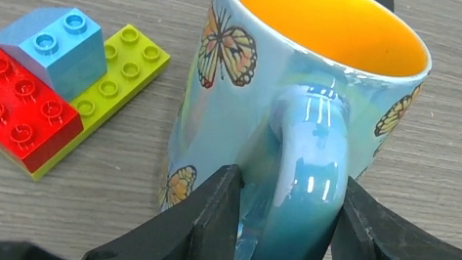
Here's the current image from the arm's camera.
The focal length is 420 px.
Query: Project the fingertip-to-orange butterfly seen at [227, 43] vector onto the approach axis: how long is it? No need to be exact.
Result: 2 centimeters.
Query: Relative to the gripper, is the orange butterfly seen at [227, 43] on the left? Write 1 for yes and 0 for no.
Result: 1
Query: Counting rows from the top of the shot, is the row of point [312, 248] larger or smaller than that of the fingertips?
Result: Larger.
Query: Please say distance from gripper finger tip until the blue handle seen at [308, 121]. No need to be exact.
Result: 4 centimeters.
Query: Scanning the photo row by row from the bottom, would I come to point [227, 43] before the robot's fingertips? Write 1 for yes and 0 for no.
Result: 0.
